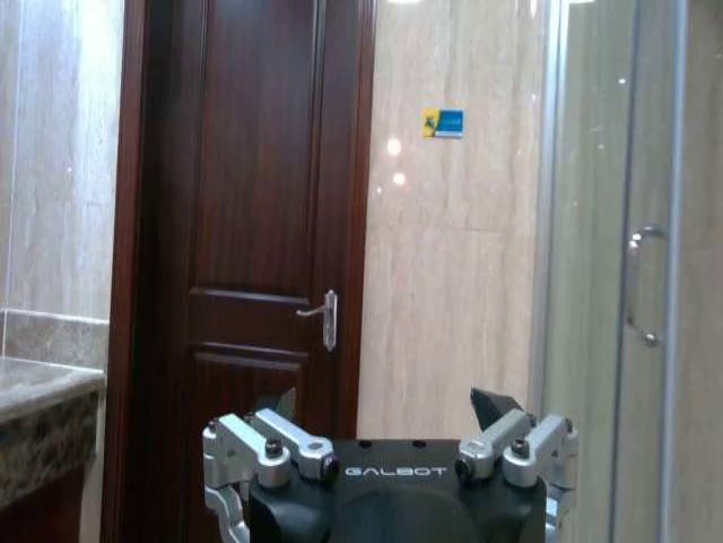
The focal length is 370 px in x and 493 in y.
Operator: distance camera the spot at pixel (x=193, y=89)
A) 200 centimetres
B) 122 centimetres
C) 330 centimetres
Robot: B
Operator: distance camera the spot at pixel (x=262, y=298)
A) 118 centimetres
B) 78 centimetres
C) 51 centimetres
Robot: A
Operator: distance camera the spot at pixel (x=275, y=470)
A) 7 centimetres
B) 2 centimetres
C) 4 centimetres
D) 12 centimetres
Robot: D
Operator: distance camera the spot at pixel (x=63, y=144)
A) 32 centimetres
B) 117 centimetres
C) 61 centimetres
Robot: B
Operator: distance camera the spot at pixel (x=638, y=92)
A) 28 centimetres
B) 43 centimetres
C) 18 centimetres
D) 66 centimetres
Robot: D
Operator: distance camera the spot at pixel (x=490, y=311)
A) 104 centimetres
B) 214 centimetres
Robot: A
